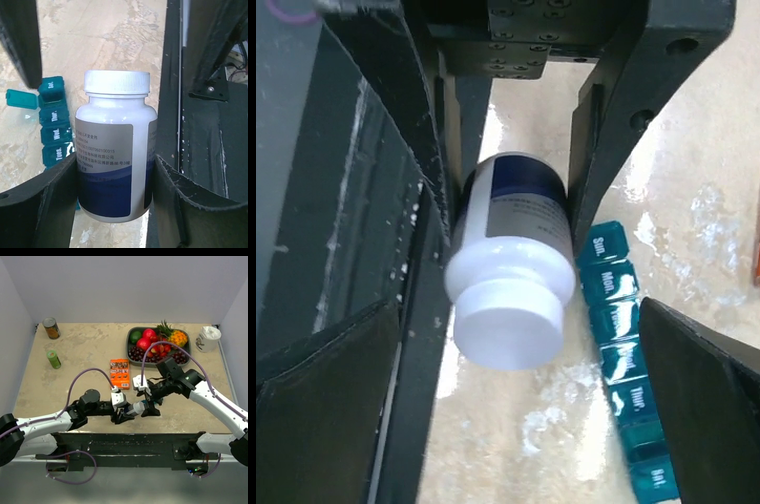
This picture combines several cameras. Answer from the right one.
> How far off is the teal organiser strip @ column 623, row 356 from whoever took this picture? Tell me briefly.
Its depth is about 11.4 in.
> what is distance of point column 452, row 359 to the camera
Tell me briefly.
I'd estimate 12.8 in.
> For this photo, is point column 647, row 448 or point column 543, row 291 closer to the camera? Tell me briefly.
It's point column 543, row 291.
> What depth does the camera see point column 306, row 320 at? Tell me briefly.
Roughly 13.1 in from the viewpoint.
